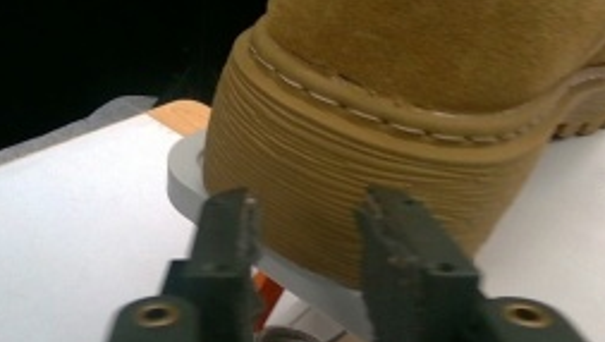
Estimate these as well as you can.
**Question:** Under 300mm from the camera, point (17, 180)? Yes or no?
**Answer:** no

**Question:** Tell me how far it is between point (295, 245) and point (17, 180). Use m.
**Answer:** 0.369m

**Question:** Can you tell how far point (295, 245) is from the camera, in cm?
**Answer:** 12.1cm

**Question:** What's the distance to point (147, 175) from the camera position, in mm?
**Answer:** 442mm

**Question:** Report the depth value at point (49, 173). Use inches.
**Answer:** 16.6in

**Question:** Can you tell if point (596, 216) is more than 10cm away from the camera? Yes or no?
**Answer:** yes

